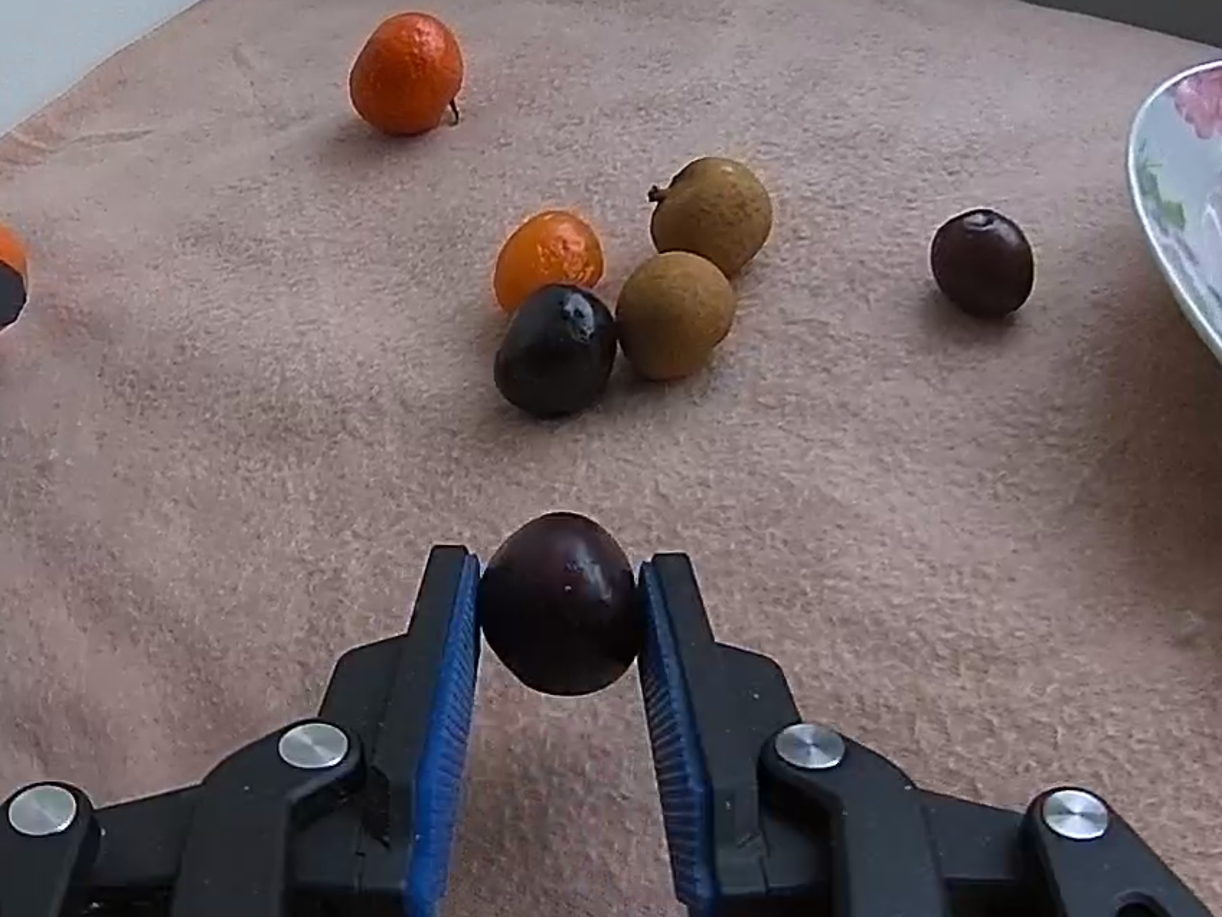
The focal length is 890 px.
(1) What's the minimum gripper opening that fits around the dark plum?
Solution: 23 mm
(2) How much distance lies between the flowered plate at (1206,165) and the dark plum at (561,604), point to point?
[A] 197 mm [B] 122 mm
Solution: [A] 197 mm
